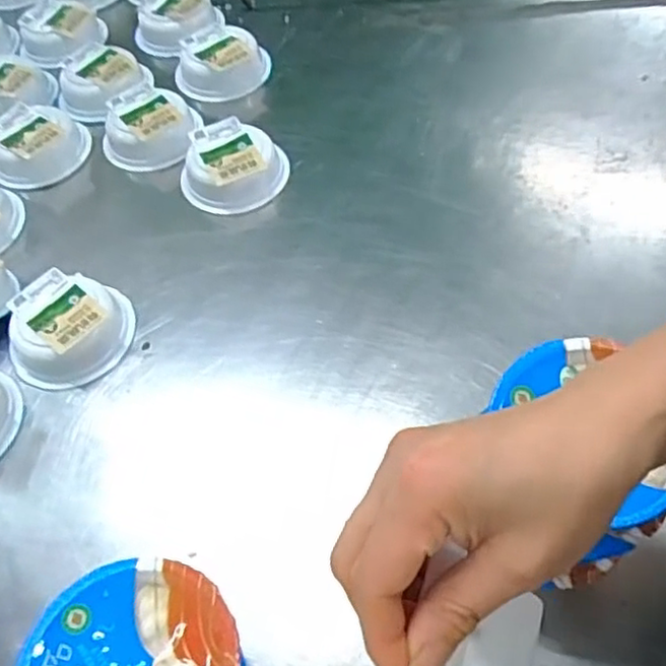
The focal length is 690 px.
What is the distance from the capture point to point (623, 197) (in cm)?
67.1

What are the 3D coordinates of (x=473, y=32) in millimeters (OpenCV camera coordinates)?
(165, -353, 809)

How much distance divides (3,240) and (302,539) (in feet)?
1.389

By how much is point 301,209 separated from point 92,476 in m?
0.317

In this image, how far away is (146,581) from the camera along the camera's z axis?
393mm

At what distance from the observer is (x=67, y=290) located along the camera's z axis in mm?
610

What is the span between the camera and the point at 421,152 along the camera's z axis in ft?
2.336

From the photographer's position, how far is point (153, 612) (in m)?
0.383

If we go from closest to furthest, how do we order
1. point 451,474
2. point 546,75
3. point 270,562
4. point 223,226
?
1. point 451,474
2. point 270,562
3. point 223,226
4. point 546,75

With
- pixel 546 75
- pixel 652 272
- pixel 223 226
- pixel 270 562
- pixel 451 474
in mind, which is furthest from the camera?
pixel 546 75

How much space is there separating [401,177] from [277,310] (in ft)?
0.636

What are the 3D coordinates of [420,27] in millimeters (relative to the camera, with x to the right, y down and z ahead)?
(107, -373, 841)

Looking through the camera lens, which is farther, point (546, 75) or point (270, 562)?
point (546, 75)

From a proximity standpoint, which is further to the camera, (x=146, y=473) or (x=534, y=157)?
(x=534, y=157)

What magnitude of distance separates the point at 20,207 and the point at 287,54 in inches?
14.10

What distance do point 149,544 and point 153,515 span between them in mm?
24

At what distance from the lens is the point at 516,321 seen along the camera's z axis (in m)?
0.599

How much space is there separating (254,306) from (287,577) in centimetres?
24.7

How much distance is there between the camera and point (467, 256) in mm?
645

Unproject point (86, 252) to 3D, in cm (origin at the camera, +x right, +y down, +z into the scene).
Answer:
(-25.0, -8.2, 69.9)

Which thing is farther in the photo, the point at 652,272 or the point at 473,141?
the point at 473,141

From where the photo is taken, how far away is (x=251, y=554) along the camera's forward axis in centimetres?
51.9

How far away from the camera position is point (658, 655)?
0.449 metres
